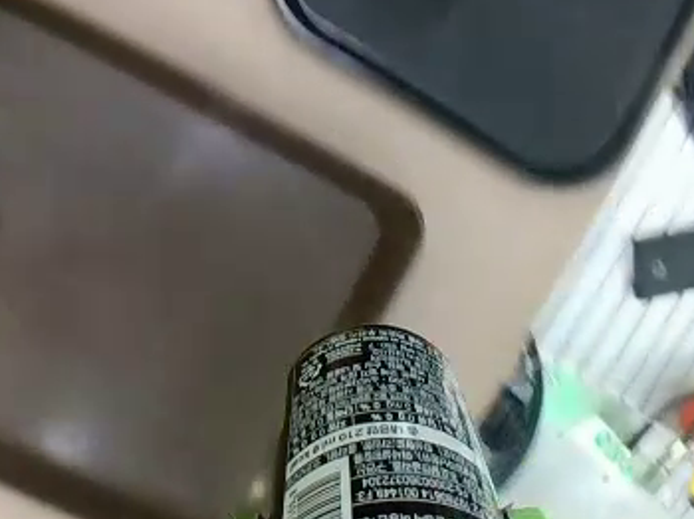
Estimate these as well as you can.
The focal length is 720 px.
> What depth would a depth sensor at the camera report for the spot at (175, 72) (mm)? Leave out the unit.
401
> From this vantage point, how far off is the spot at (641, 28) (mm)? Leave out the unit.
453
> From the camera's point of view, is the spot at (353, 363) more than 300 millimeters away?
no
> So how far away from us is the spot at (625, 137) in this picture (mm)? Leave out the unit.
462
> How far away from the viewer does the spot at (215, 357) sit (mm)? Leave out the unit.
451
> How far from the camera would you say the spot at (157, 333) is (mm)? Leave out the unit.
441
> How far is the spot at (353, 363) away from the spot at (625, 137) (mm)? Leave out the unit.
369
